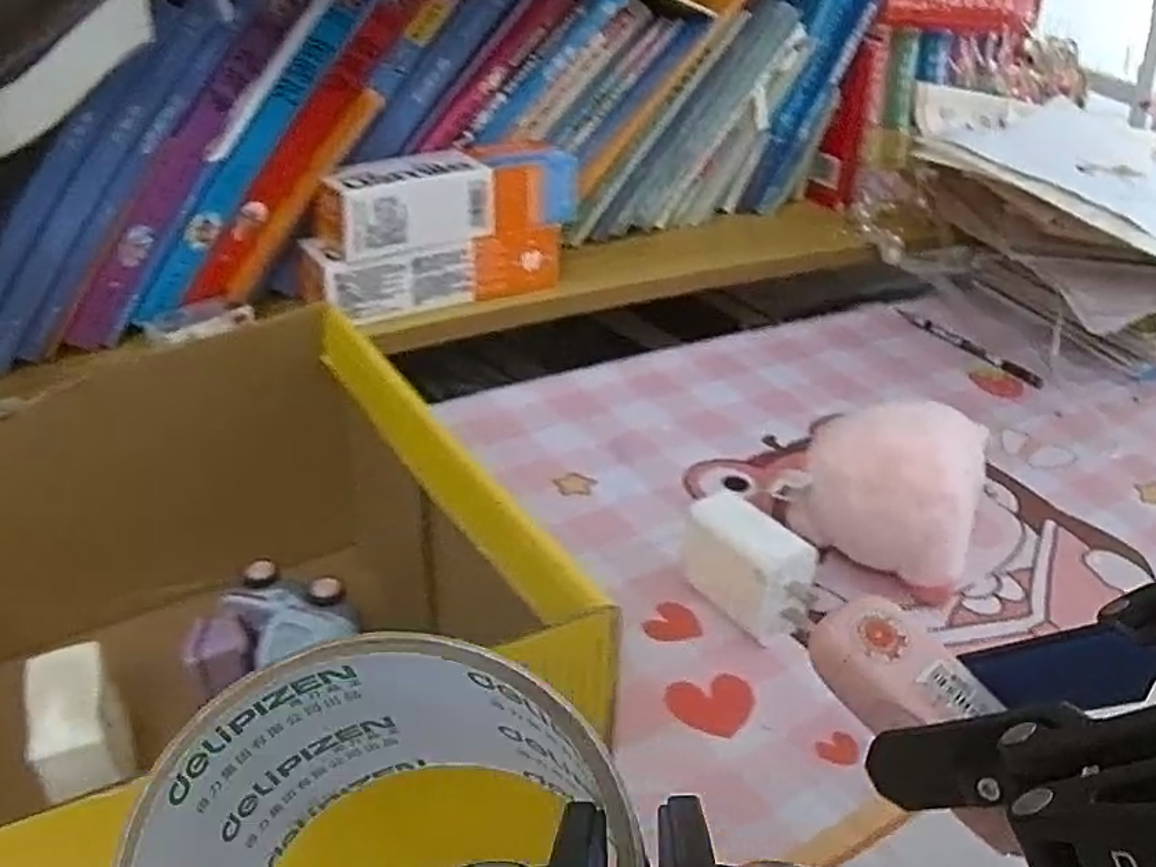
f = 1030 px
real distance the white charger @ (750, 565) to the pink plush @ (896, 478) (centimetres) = 7
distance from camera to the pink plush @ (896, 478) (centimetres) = 42
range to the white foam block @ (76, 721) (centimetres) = 30
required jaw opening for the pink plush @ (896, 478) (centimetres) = 8
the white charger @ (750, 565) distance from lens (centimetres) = 41
